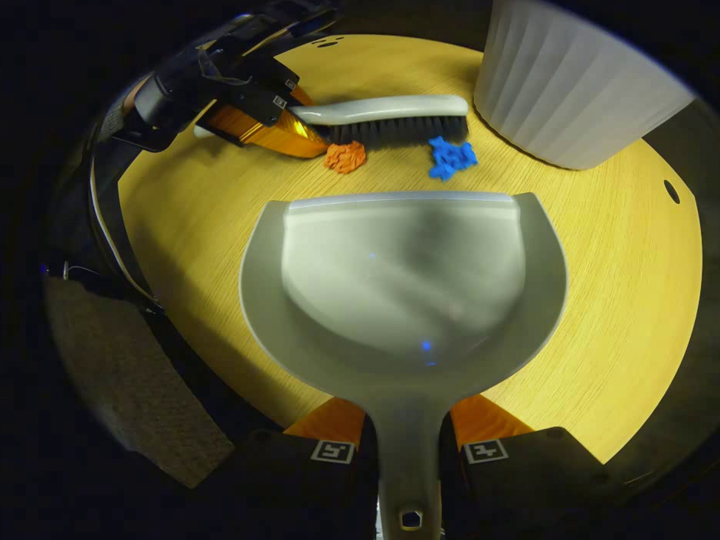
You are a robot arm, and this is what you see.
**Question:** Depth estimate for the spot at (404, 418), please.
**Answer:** That's 9.3 cm.

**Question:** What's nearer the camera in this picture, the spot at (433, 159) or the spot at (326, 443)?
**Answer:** The spot at (326, 443).

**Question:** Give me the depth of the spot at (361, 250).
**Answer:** That's 18.1 cm.

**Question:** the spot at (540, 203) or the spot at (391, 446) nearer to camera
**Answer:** It looks like the spot at (391, 446) is nearer.

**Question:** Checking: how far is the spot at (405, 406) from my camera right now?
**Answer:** Looks like 10.1 cm.

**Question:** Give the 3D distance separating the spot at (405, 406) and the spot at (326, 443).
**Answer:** About 4.8 cm apart.

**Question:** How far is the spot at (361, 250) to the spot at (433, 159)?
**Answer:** roughly 12.7 cm

